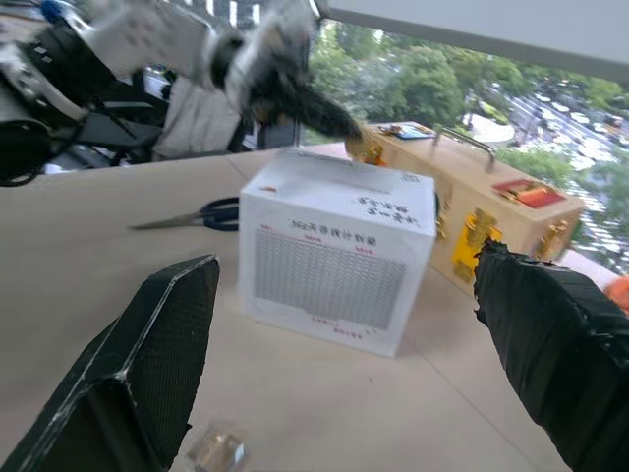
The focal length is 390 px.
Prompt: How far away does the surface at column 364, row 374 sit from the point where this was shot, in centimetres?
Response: Approx. 35.2 cm

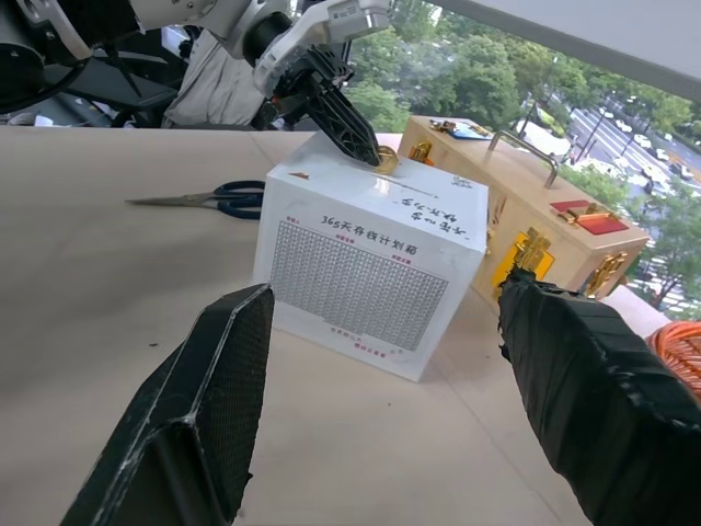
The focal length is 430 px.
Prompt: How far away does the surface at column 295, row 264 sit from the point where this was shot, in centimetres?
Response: Approx. 34.0 cm

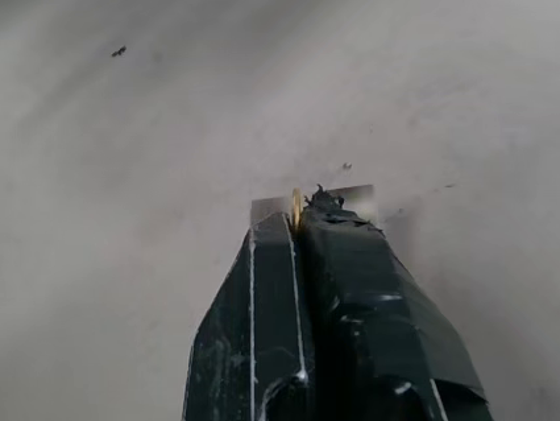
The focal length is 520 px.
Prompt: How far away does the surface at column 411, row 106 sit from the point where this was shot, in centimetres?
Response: Approx. 13.4 cm

